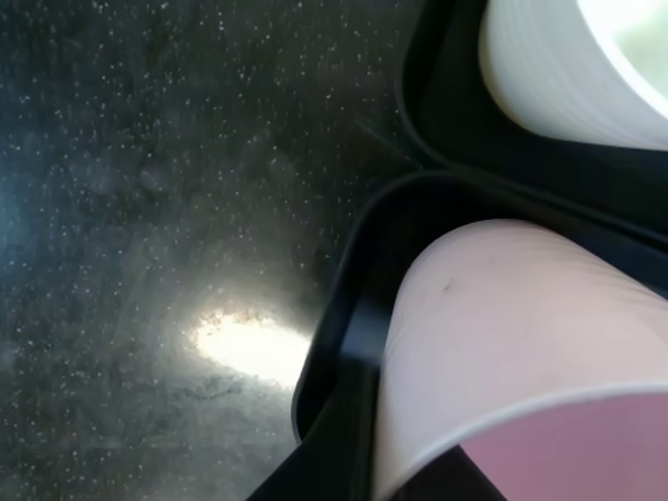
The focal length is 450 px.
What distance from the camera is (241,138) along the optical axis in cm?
15.4

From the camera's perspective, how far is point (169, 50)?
0.153 metres

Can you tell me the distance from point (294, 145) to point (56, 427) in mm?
134

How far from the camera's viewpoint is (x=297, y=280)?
15.8cm

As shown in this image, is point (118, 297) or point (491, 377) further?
point (118, 297)

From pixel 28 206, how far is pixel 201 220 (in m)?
0.060

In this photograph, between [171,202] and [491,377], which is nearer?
[491,377]

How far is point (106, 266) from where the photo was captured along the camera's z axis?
0.161 m

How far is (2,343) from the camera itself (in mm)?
166

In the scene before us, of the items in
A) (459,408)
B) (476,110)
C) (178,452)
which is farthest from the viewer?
(178,452)

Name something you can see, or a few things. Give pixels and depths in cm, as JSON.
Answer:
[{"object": "black plastic tray", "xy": [340, 320], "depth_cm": 15.7}]

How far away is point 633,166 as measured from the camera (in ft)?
0.467

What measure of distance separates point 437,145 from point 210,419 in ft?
0.410

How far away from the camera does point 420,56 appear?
0.144 m

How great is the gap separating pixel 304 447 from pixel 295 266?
92mm

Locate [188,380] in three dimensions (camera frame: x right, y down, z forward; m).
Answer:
(-0.052, 0.047, 0.164)

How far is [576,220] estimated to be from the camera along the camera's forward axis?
0.144m

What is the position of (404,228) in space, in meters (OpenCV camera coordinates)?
(0.024, -0.007, 0.153)
